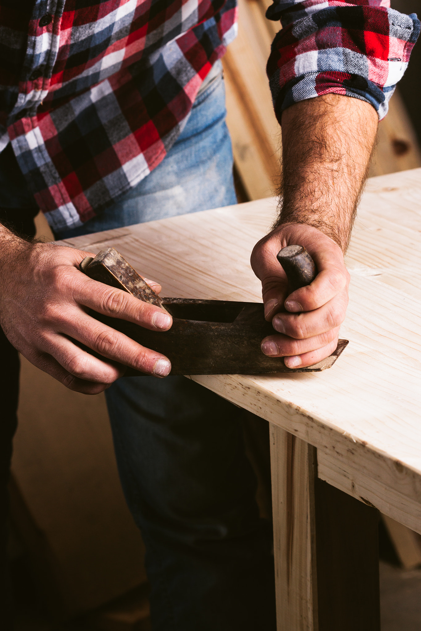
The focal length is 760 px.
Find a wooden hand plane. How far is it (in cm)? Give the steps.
Position in the image: (205, 321)
Edge pixels: (80, 268), (345, 346)
Apparent size = √((345 - 80)² + (346 - 268)²) = 276 px
Real size ≈ 22.0 cm
Distance = focal length · real size / apparent size = 760 · 22.0 / 276 = 60.6 cm
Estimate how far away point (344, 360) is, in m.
0.600
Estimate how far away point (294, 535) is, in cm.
63.8
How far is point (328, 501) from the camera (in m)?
0.624
